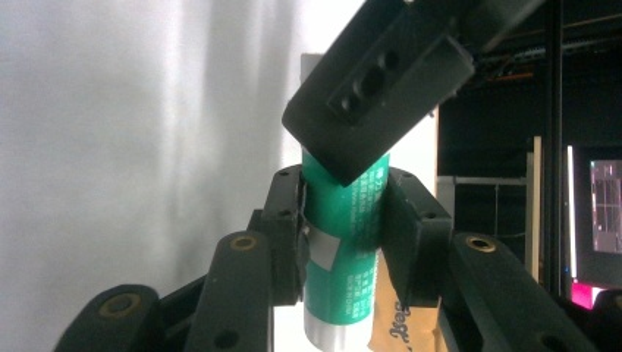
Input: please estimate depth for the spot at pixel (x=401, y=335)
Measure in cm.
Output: 22.4 centimeters.
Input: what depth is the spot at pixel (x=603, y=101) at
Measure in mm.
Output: 1452 millimeters.
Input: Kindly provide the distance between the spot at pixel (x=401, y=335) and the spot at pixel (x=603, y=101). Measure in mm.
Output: 1834 millimeters.
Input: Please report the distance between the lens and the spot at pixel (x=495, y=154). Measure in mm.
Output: 1614 millimeters.
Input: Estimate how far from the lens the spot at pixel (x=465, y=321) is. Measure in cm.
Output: 6.7 centimeters.
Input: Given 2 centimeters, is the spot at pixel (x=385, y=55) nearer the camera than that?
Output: No.
